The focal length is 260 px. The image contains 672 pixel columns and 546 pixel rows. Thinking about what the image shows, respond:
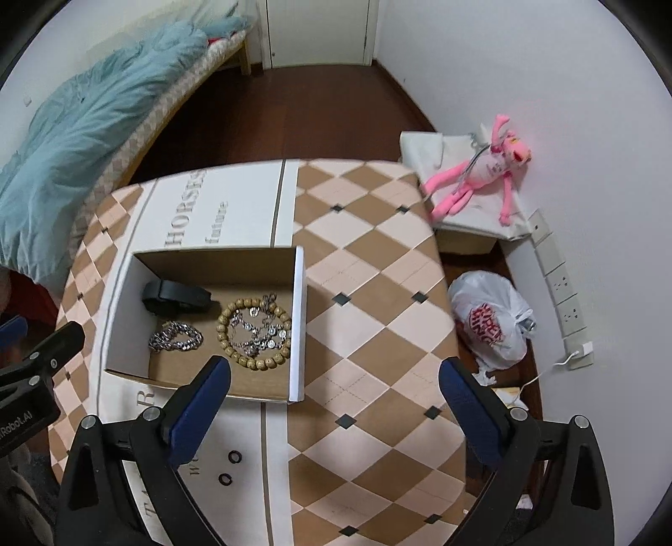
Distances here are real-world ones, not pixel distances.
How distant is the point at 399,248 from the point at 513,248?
2.089ft

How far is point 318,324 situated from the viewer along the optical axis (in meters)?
0.25

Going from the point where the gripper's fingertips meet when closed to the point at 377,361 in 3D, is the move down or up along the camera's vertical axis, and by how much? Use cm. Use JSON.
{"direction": "down", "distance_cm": 3.6}

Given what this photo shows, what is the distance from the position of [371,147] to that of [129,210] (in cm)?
104.4

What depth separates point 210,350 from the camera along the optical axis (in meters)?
0.23

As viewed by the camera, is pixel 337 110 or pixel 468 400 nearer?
pixel 468 400

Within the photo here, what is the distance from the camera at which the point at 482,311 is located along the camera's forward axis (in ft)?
1.85

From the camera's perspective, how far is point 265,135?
1.10 meters

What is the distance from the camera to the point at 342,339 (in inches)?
9.74

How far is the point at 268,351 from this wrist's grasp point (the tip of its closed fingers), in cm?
12.8

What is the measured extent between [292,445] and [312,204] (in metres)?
0.27

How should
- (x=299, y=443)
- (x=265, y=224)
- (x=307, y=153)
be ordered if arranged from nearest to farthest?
(x=299, y=443) < (x=265, y=224) < (x=307, y=153)

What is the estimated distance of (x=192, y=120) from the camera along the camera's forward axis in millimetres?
1199

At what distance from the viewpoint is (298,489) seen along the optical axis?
7.23 inches

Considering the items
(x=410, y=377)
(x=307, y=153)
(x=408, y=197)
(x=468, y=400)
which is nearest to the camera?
(x=468, y=400)

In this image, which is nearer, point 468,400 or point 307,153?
point 468,400

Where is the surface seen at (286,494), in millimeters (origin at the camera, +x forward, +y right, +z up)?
(180, -44, -194)

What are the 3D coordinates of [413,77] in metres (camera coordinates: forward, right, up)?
(1.085, 0.463, 1.211)

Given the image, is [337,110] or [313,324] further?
[337,110]

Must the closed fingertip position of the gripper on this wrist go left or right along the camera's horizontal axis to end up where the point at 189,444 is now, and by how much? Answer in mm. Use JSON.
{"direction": "left", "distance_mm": 48}

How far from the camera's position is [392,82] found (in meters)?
1.38

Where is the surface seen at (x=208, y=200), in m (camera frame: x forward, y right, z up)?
(0.319, -0.175, 0.120)

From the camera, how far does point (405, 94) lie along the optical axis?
4.130ft

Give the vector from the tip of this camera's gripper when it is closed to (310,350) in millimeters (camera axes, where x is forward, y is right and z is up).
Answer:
(113, -23, -24)

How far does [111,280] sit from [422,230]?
427 millimetres

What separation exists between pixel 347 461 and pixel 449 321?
176mm

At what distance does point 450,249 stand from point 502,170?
0.986 ft
